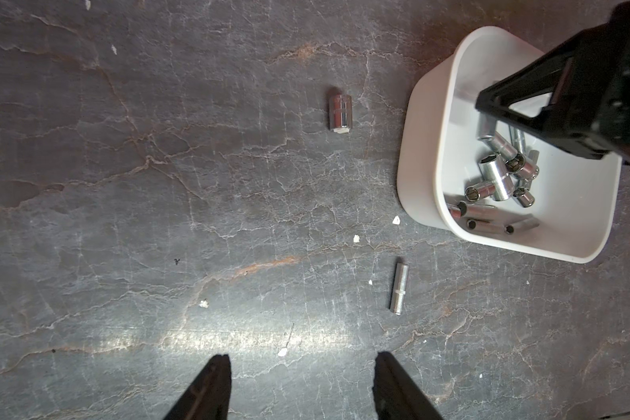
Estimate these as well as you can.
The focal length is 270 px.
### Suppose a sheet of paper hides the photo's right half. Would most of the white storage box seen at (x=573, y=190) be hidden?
yes

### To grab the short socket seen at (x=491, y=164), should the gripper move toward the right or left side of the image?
right

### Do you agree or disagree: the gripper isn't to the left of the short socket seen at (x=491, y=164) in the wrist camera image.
disagree

